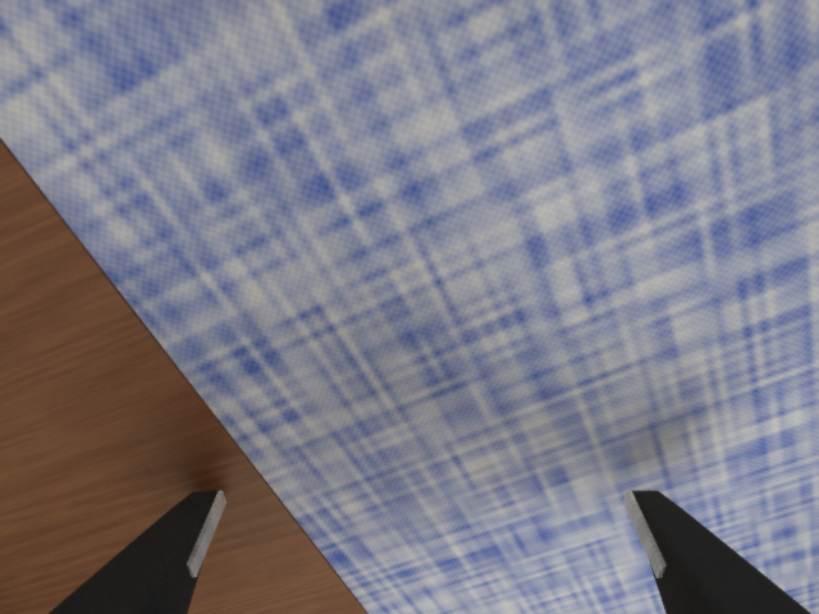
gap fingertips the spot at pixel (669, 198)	89 millimeters
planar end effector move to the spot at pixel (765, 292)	Right 73 millimeters, up 56 millimeters
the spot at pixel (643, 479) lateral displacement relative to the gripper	Right 60 millimeters
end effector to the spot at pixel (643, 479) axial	8 millimeters
